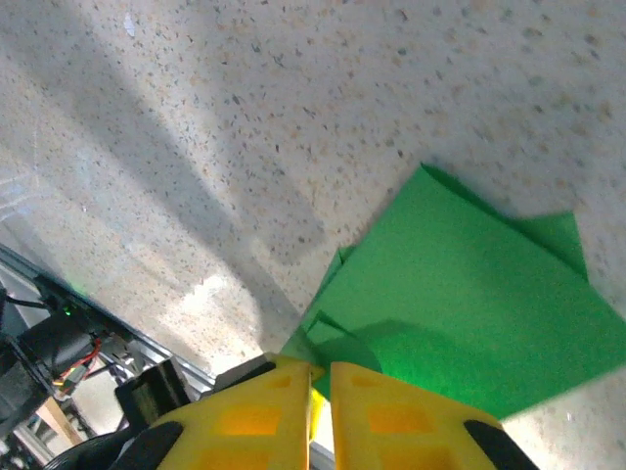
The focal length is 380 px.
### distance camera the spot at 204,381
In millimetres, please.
365 millimetres

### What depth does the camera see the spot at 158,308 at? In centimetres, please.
34.0 centimetres

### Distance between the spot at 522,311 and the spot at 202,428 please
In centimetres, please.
12.6 centimetres

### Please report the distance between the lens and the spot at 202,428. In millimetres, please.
63 millimetres

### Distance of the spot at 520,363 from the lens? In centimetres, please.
15.4 centimetres

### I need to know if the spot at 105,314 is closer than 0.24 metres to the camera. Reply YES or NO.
NO

